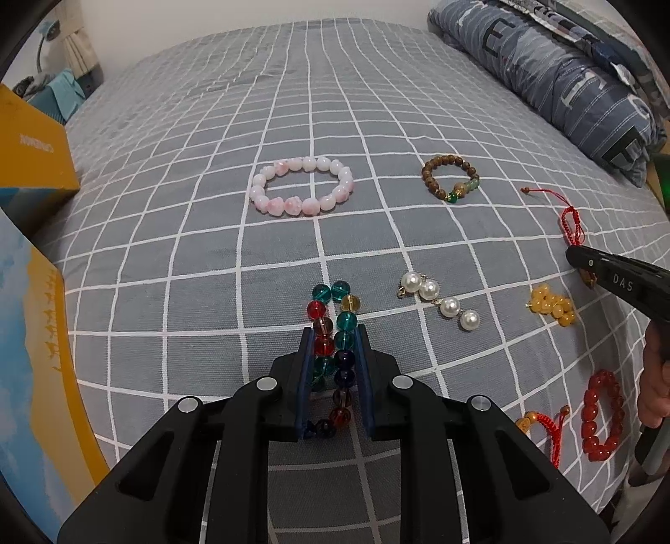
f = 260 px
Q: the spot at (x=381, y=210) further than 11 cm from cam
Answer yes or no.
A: Yes
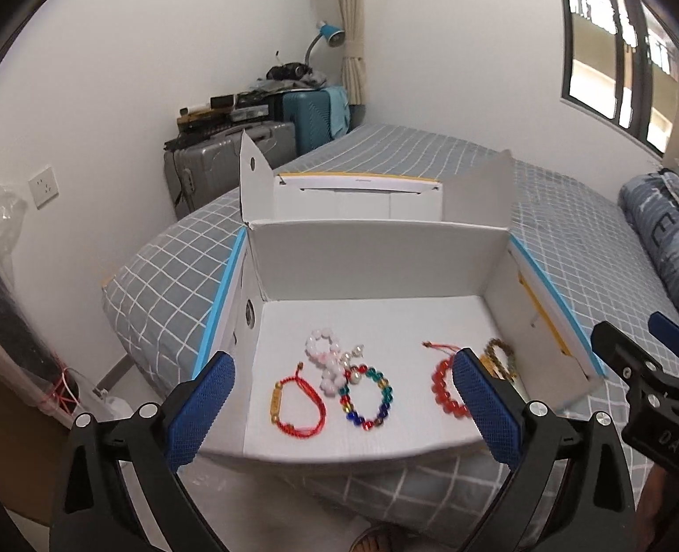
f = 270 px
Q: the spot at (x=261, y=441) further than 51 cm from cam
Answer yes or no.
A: No
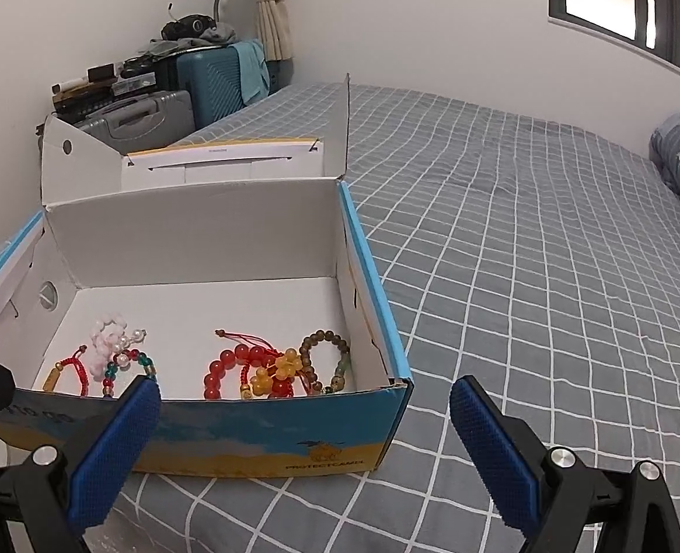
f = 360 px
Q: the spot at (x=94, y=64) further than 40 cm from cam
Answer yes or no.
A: Yes
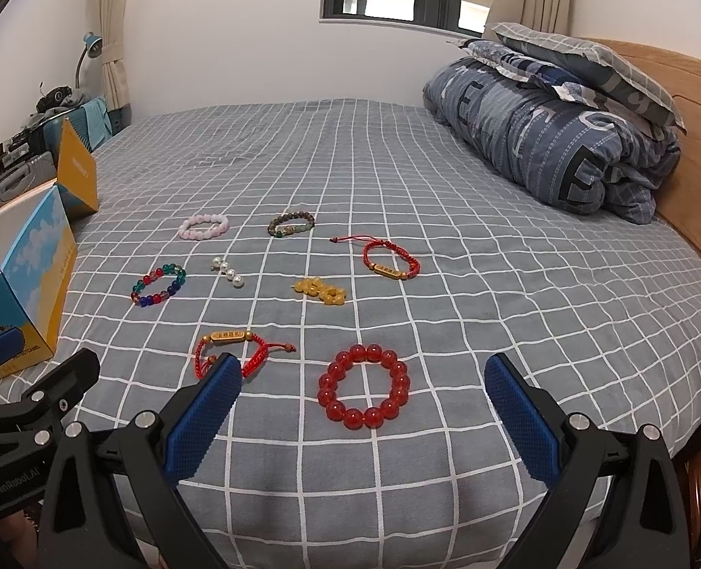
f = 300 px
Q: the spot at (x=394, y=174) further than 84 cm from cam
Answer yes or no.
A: No
